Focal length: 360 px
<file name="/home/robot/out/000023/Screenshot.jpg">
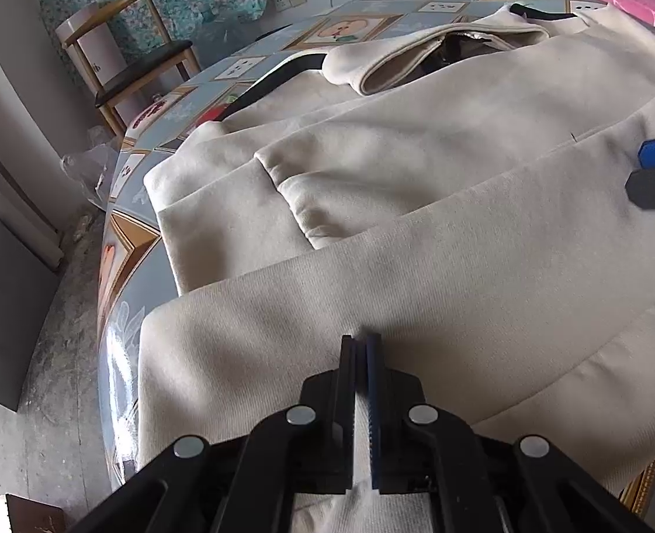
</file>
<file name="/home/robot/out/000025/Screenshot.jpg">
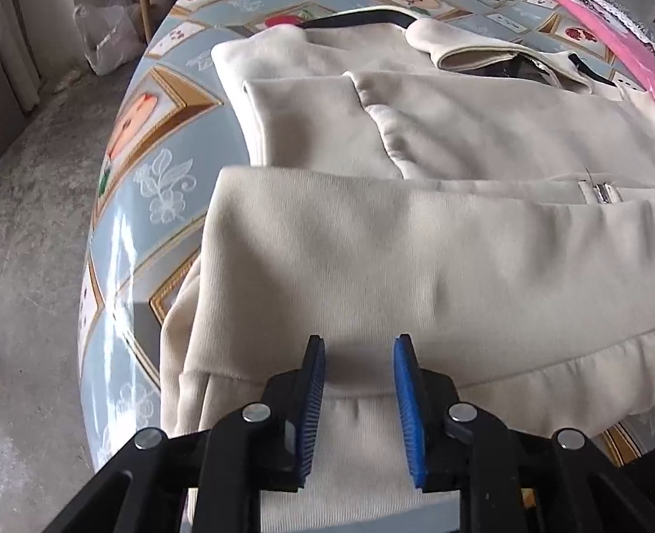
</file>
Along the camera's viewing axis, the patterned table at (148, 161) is 20 centimetres out.
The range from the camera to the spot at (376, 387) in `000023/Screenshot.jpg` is 9 centimetres.
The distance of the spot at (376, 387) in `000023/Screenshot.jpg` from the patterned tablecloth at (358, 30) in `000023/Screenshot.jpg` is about 44 centimetres.
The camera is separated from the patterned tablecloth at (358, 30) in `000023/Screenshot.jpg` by 39 centimetres.
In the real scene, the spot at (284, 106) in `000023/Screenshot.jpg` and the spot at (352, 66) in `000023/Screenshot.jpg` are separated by 6 centimetres, point to point.
